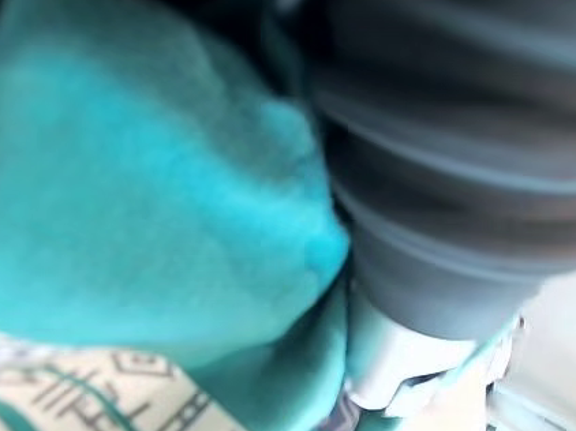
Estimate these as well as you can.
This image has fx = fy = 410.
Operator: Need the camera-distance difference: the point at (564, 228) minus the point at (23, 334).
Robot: The depth gap between the point at (23, 334) and the farther point at (564, 228) is 2.9 centimetres.
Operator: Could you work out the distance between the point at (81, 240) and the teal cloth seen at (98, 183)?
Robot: The distance of the point at (81, 240) from the teal cloth seen at (98, 183) is about 1.1 centimetres.
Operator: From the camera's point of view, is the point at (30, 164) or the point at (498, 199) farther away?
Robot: Between the point at (498, 199) and the point at (30, 164), the object deeper in the scene is the point at (498, 199).
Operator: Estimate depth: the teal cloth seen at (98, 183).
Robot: From where the picture was taken, the teal cloth seen at (98, 183) is about 7.5 centimetres away.
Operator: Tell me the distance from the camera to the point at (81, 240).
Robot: The depth at the point at (81, 240) is 7.5 centimetres.
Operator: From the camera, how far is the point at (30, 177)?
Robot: The estimated depth of the point at (30, 177) from the camera is 6.8 centimetres.
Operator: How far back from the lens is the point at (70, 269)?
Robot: Along the camera's viewing axis, the point at (70, 269) is 7.4 centimetres out.
